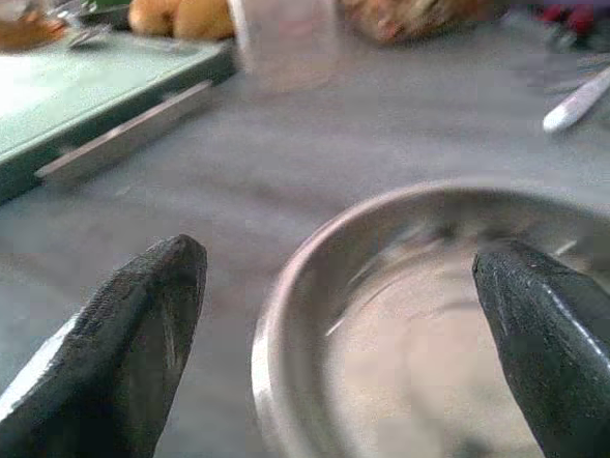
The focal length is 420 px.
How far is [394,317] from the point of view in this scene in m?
0.151

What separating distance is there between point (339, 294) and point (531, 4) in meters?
0.335

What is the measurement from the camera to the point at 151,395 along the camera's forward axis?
70mm

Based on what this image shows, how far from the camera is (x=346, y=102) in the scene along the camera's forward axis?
0.958 feet

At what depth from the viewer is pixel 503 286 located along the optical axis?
8.5 cm

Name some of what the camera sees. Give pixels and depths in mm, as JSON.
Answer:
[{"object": "bowl", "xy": [435, 330], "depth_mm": 144}]

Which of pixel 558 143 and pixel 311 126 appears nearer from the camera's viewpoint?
pixel 558 143

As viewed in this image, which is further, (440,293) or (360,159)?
(360,159)

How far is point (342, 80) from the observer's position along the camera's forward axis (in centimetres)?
32.0

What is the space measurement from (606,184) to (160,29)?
0.427m

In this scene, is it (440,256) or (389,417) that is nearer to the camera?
(389,417)

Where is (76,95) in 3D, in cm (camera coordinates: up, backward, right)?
(10.3, -32.6, -17.8)

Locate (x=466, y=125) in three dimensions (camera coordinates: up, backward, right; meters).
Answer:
(0.060, -0.243, 0.094)

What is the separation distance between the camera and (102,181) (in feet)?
0.854

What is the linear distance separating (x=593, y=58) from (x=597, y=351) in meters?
0.298

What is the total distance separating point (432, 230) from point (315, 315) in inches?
2.44

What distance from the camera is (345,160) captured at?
237 mm

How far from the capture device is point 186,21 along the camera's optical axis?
424mm
